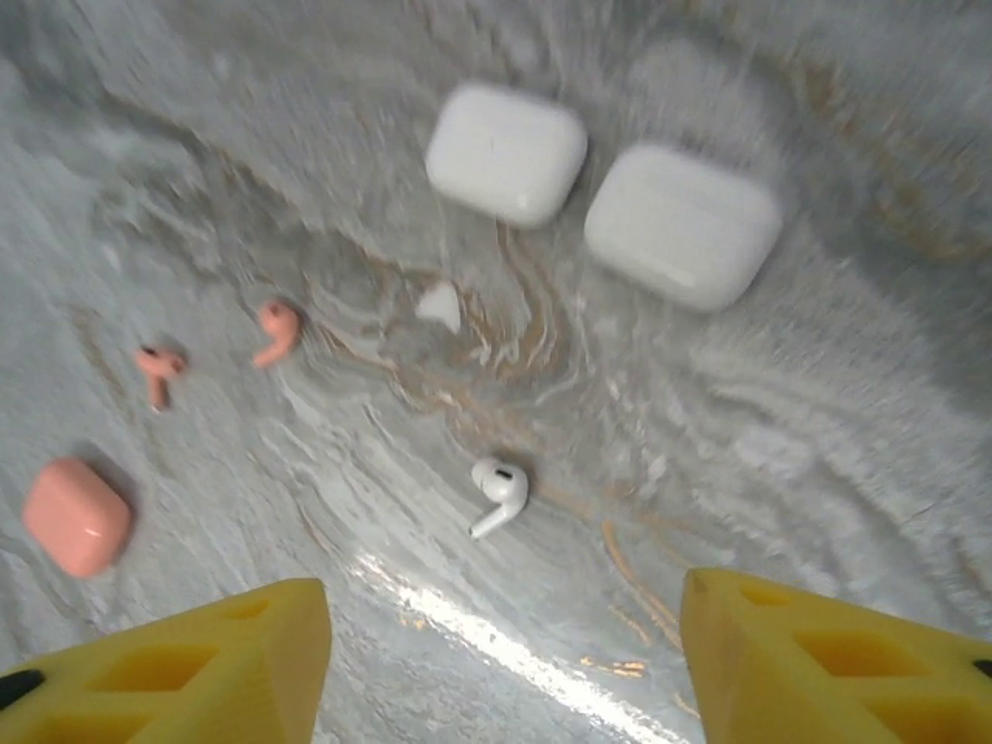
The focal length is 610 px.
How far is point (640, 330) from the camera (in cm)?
21.6
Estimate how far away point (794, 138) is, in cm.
20.1
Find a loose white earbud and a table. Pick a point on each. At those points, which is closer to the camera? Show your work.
Loose white earbud: at (499, 493), depth ≈ 21.7 cm
Table: at (805, 448), depth ≈ 19.4 cm
Depths: 19.4 < 21.7
Closer: table
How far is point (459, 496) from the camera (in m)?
0.24
